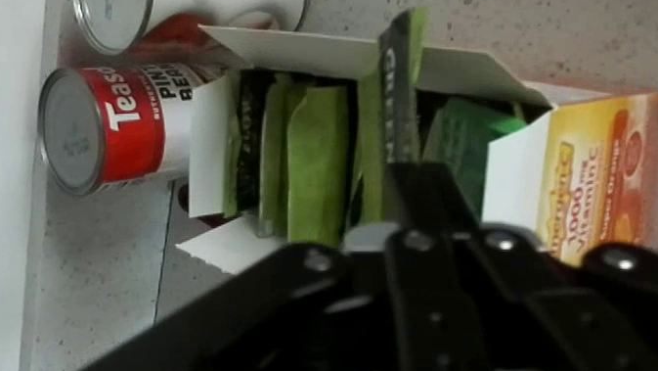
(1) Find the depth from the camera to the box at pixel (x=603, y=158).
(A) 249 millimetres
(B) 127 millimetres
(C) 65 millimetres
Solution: (A)
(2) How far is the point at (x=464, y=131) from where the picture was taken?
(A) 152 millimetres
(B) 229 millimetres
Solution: (B)
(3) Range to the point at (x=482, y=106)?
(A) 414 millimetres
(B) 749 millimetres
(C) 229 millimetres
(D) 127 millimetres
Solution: (C)
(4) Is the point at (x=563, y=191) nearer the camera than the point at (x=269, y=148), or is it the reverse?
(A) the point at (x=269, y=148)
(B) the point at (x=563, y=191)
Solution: (B)
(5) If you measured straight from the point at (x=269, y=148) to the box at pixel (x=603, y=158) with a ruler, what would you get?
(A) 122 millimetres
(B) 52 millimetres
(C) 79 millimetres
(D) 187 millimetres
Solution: (A)
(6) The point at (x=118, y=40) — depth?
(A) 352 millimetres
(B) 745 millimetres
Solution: (A)
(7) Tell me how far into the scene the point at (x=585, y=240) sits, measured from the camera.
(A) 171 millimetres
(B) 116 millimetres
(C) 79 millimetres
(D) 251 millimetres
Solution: (D)
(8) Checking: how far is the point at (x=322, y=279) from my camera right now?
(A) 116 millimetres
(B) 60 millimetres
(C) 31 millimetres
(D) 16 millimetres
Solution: (A)
